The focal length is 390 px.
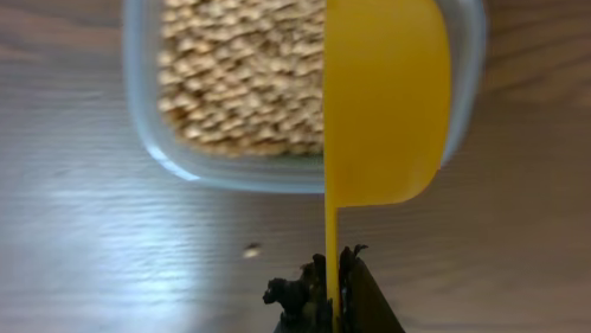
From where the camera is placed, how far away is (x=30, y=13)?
203mm

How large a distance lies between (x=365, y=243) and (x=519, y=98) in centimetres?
16.2

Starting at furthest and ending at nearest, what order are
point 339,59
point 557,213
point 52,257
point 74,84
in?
point 557,213
point 52,257
point 74,84
point 339,59

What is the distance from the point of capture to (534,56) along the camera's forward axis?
26.8 centimetres

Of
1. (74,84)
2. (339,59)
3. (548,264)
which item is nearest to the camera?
(339,59)

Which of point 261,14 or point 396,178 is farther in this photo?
point 261,14

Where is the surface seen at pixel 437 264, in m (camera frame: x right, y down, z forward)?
(0.122, 0.084, 0.324)

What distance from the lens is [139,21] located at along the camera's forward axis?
0.152m

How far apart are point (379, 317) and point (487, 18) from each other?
0.254 m

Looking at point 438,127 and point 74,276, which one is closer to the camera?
point 438,127

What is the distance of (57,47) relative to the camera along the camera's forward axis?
21.1 cm

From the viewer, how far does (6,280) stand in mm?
255

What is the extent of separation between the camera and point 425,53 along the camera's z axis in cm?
8.4

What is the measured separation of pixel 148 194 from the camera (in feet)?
0.826

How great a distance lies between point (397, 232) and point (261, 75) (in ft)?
0.583

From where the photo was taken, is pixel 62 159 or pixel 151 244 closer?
pixel 62 159

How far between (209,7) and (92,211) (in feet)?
0.499

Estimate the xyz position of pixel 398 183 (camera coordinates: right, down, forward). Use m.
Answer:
(0.024, 0.004, 0.088)

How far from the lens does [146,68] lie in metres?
0.160

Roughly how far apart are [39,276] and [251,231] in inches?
5.34

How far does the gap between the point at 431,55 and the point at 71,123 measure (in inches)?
8.38

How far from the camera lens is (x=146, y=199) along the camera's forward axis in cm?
25.2

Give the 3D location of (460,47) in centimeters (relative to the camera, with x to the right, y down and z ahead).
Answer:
(8.2, -5.9, 18.3)
